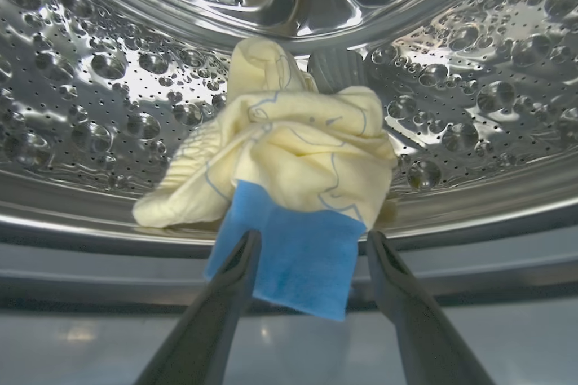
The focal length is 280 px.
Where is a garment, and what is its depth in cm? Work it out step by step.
Position in the image: (303, 153)
Endpoints: (190, 135), (374, 226)
Size in pixels = sqrt((374 - 190)**2 + (226 - 135)**2) = 205 px
True size ~ 10.7 cm
Depth = focal length * true size / size in pixels = 280 * 10.7 / 205 = 14.6 cm
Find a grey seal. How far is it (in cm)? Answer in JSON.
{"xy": [546, 270], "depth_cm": 10.0}
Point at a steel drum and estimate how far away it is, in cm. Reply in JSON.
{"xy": [516, 84], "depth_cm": 19.3}
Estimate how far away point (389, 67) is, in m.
0.26
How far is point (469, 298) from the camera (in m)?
0.11
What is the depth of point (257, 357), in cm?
11.6
